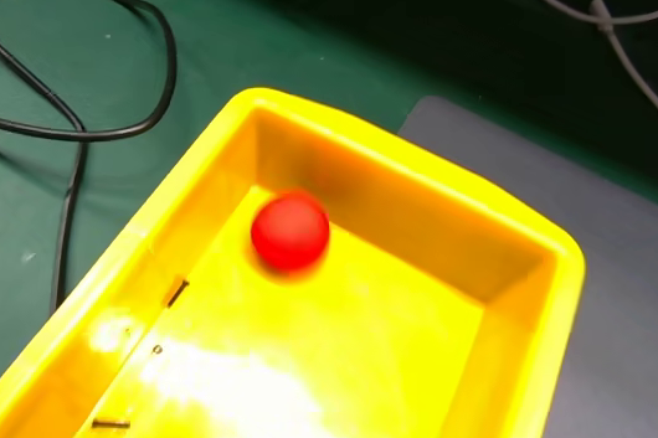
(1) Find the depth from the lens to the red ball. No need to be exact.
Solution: 20 cm
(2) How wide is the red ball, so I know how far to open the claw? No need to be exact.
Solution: 4 cm
